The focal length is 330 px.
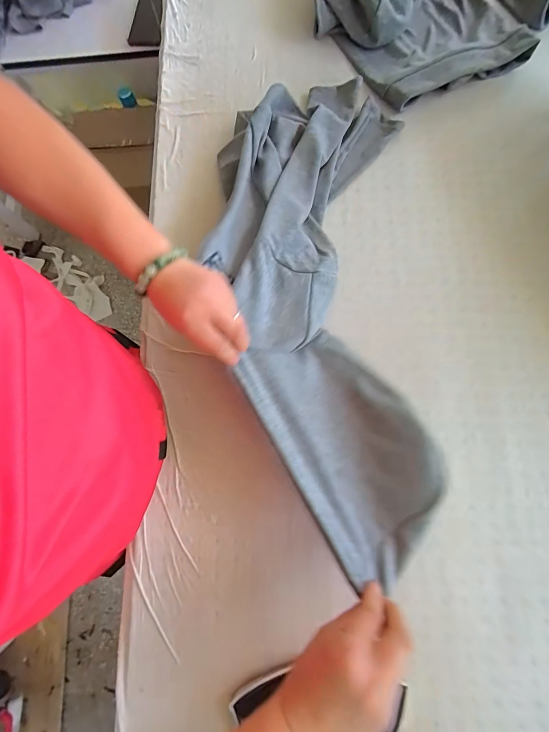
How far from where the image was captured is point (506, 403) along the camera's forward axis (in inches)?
18.53

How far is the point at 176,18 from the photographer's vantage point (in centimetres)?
63.5

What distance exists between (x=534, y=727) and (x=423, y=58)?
38.84 inches

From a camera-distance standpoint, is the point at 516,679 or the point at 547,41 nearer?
the point at 516,679

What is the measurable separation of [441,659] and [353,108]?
0.813 meters

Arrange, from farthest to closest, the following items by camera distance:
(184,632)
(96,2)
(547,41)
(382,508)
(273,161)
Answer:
(96,2) → (547,41) → (273,161) → (184,632) → (382,508)

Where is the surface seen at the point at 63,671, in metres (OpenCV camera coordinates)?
(-0.699, 1.013, 1.101)

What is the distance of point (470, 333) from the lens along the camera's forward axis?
49.3cm

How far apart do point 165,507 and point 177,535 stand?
0.135 ft

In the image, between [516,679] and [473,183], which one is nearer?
[516,679]

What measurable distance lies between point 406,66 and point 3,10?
97.9 cm

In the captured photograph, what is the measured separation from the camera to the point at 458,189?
1.762ft

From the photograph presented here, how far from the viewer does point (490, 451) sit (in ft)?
1.506

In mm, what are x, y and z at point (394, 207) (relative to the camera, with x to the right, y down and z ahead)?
(195, -257, 538)

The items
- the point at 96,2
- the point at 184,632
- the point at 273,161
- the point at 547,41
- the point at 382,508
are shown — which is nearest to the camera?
the point at 382,508

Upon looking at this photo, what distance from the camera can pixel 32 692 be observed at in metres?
1.077

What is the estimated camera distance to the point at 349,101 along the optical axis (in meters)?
0.560

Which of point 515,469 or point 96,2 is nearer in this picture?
point 515,469

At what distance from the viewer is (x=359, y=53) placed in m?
0.624

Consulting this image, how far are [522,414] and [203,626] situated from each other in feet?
1.708

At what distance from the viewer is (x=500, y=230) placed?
0.534m

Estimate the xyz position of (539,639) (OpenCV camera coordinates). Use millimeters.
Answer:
(332, 343, 417)

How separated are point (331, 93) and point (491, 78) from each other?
28.0cm
